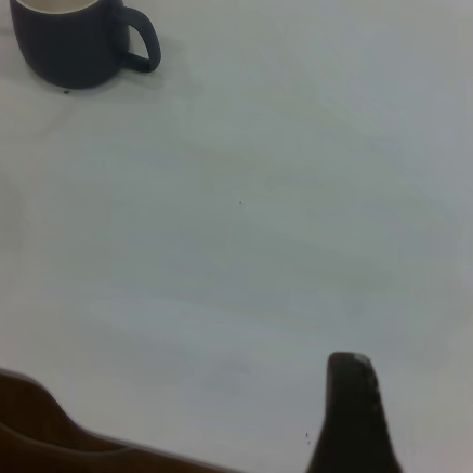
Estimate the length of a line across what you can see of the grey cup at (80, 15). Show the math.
Actual size ≈ 8.9 cm
Opposite edges: (15, 33), (122, 4)
Size in the image = √((122 − 15)² + (33 − 4)²) = 111 px
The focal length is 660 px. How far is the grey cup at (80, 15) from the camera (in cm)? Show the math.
Distance from the camera = focal length × actual size / size in the image = 660 × 8.9 / 111 = 52.9 cm
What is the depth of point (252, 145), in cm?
55.5
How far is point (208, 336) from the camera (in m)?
0.47
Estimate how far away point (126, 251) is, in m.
0.50
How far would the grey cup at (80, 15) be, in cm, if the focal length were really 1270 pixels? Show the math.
Distance from the camera = focal length × actual size / size in the image = 1270 × 8.9 / 111 = 101.8 cm
